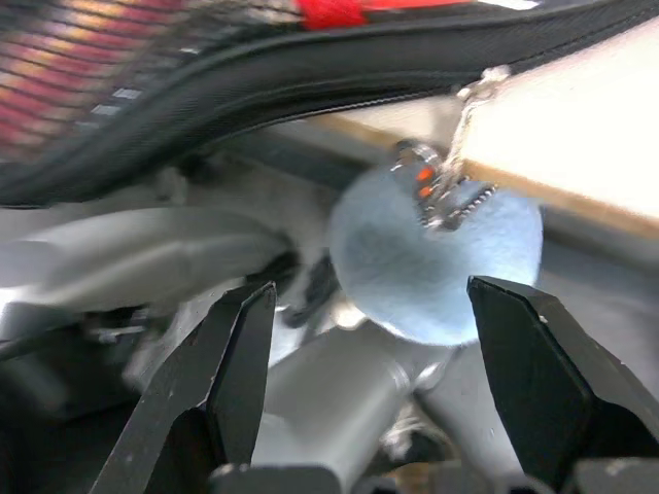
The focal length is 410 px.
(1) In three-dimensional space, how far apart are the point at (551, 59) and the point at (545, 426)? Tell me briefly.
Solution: 3.5 inches
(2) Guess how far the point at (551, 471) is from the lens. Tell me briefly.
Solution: Approximately 2.8 inches.
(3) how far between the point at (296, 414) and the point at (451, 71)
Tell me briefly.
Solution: Estimated: 8.2 inches.
